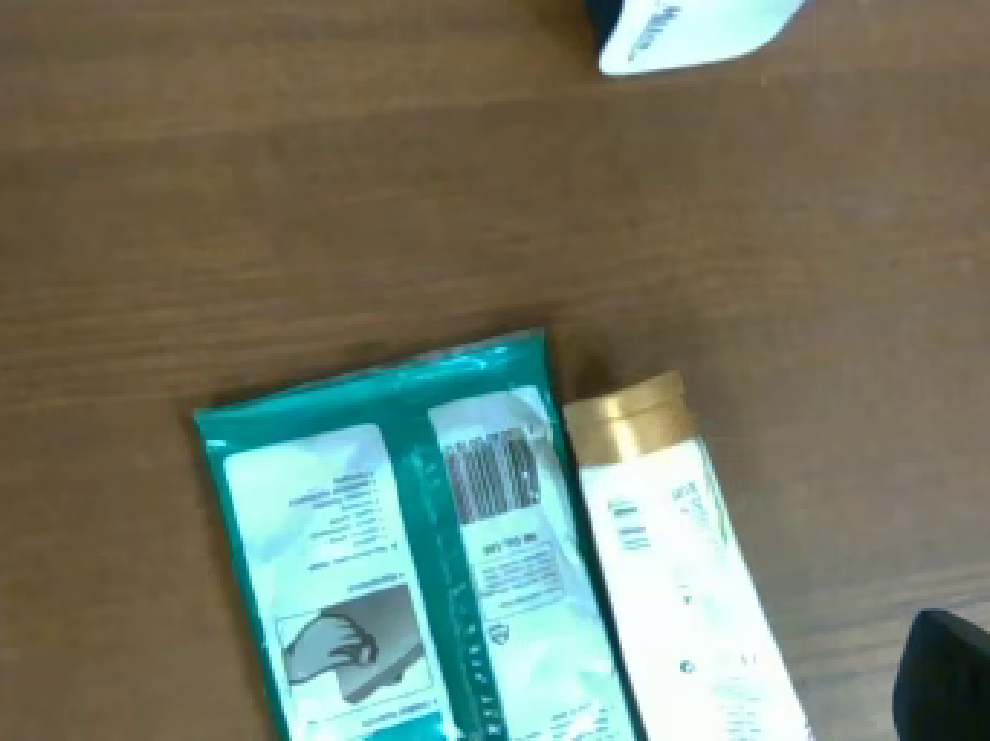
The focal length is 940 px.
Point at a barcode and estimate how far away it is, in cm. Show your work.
Pixel: (490, 464)
Endpoints: (453, 485), (535, 464)
Apparent size = sqrt((535 - 453)^2 + (485 - 464)^2) = 85 px
Real size ≈ 3.4 cm
Depth = focal length * real size / apparent size = 940 * 3.4 / 85 = 37.6 cm
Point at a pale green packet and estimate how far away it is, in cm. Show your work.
Pixel: (395, 496)
Endpoints: (267, 671), (590, 593)
Apparent size = sqrt((590 - 267)^2 + (671 - 593)^2) = 332 px
Real size ≈ 12.8 cm
Depth = focal length * real size / apparent size = 940 * 12.8 / 332 = 36.2 cm
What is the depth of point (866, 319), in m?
0.434
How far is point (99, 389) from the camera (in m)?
0.359
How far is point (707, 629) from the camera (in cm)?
35.2
